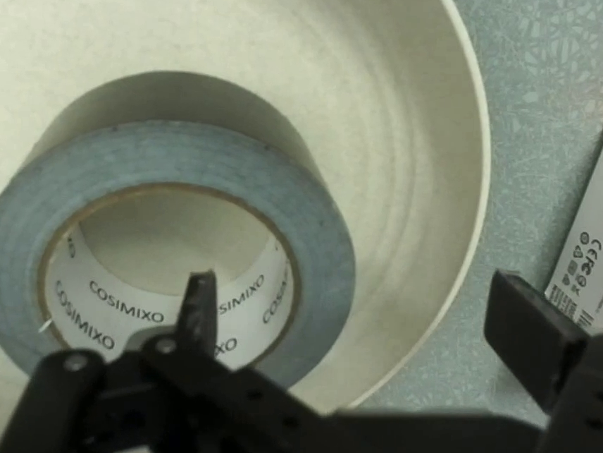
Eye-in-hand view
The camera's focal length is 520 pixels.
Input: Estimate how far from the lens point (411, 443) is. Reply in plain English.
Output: Point (411, 443) sits 9.1 centimeters from the camera.
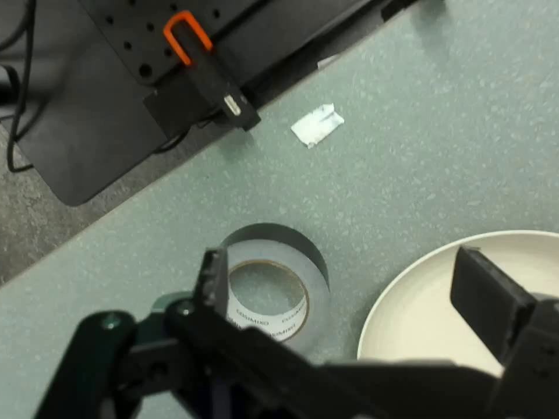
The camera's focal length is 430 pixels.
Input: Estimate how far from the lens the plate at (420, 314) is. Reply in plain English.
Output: The plate at (420, 314) sits 40.7 centimeters from the camera.
